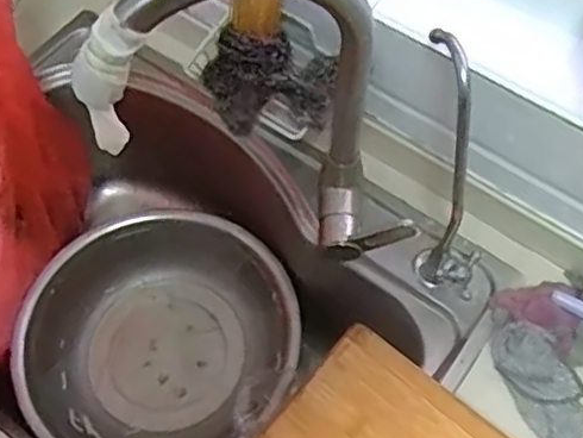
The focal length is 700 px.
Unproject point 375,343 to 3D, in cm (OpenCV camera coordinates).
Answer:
(7.4, 11.0, 61.7)

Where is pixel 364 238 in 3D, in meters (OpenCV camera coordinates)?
(0.064, 0.017, 0.611)

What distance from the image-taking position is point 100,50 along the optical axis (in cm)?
42.0

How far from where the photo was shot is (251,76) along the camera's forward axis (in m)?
0.636

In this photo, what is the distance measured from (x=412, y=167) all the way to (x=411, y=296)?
0.148 metres

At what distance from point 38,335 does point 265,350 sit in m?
0.256

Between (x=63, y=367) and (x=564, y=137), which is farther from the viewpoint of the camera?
(x=63, y=367)

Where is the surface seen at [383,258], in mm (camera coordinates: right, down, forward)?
(91, 39, 692)

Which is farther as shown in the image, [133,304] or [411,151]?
[133,304]

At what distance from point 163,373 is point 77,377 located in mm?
108

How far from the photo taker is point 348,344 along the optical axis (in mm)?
614

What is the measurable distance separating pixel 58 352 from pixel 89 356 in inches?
2.13

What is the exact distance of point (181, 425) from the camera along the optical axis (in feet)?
2.656

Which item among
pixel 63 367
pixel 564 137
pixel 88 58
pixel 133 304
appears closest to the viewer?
pixel 88 58

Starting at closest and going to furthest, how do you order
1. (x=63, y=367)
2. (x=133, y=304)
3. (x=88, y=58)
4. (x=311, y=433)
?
(x=88, y=58) → (x=311, y=433) → (x=63, y=367) → (x=133, y=304)

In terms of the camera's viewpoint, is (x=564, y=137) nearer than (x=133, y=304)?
Yes

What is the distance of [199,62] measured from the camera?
2.268 ft

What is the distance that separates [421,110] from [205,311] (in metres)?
0.366

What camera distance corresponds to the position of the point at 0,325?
2.430 feet

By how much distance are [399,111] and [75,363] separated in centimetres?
45.0

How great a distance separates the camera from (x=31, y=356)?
774 mm

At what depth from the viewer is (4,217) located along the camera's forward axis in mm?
719

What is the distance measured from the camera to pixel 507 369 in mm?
631
